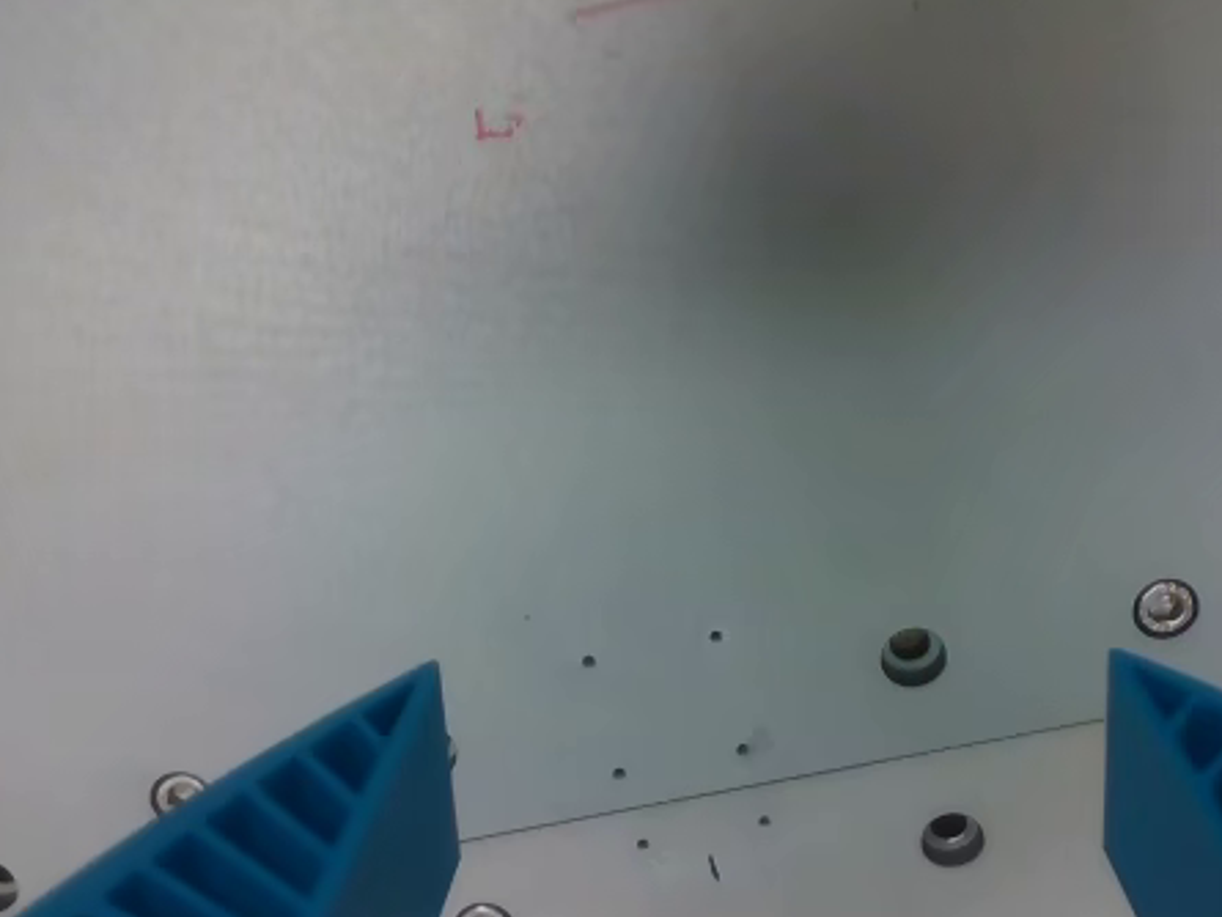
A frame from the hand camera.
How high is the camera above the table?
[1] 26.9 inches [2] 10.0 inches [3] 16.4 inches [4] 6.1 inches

[3]

